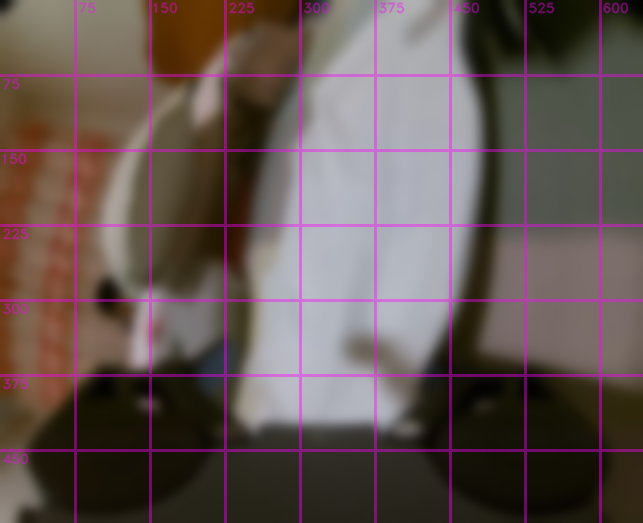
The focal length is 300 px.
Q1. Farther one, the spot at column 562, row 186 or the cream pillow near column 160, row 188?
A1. the cream pillow near column 160, row 188

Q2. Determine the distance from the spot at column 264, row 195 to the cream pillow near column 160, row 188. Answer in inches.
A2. 8 inches

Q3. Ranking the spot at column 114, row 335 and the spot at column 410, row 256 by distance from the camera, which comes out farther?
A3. the spot at column 114, row 335

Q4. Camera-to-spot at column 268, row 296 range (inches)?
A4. 13 inches

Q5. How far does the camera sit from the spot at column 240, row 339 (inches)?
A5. 16 inches

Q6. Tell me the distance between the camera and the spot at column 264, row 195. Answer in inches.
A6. 19 inches

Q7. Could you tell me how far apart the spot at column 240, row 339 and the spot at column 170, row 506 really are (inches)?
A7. 15 inches

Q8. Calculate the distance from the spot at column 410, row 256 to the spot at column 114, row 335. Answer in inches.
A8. 96 inches

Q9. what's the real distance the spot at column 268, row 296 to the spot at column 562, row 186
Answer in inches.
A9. 12 inches

